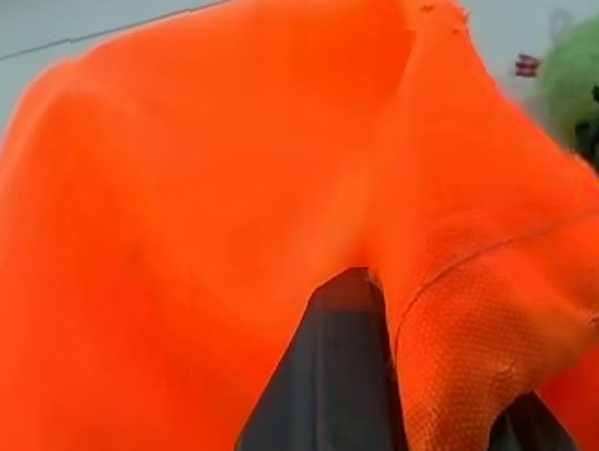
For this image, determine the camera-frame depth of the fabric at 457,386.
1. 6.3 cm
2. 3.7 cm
1.
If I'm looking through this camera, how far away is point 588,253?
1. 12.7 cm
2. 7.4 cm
2.
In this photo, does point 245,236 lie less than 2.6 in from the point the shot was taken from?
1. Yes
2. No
2.
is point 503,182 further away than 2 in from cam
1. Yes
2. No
1.
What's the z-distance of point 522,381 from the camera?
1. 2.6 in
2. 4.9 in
1.
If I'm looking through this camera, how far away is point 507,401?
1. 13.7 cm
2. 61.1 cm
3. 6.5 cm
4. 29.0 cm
3.
